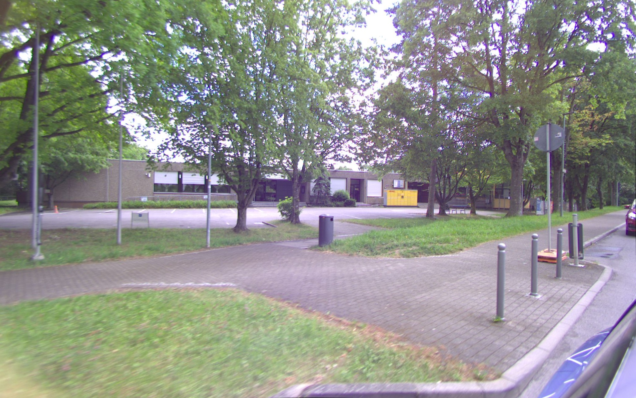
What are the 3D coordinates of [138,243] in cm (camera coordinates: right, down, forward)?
(-604, 160, 1132)

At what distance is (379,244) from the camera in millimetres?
9427

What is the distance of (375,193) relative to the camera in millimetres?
41783

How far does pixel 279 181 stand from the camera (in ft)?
132

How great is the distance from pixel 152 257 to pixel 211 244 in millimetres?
2353

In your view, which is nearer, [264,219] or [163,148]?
[163,148]

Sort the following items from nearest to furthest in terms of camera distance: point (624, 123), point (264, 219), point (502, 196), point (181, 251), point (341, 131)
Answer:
point (181, 251) → point (341, 131) → point (264, 219) → point (624, 123) → point (502, 196)

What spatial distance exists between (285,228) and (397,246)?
27.7 feet

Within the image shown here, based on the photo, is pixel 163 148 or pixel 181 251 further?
pixel 163 148

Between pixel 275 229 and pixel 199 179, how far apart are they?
20.4 metres

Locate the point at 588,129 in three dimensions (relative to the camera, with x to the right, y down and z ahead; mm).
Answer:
(22974, -5265, 27538)

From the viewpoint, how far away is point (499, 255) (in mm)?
7713

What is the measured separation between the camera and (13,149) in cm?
1369

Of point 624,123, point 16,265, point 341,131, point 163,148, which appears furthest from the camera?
point 624,123

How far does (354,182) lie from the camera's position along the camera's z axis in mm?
41865

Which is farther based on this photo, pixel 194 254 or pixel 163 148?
pixel 163 148

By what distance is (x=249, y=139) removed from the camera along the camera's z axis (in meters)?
13.5

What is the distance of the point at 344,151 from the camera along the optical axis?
2000cm

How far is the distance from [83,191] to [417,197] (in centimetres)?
3569

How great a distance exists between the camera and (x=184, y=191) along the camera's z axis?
33.7m

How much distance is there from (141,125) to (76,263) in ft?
34.8

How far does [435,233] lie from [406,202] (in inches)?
1225

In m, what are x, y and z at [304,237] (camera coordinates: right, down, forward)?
(-0.40, 1.75, 14.00)
